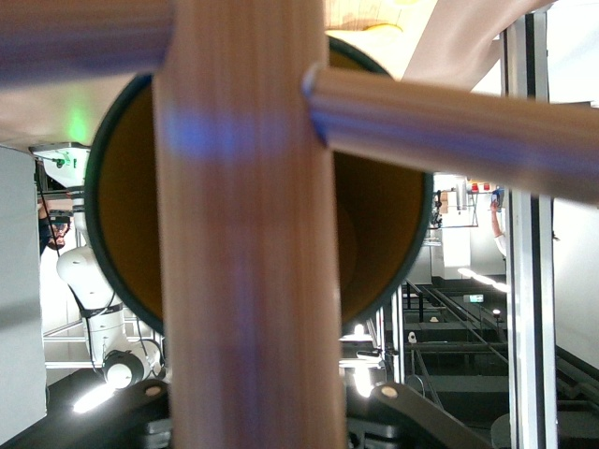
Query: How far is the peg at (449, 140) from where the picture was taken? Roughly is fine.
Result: 61mm
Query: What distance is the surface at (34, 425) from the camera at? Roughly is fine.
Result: 93mm
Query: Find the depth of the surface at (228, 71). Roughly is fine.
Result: 69mm
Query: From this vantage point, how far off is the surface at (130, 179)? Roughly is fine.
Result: 109mm
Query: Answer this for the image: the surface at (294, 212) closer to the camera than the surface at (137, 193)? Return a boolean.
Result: true
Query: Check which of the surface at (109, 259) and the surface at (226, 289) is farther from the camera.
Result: the surface at (109, 259)
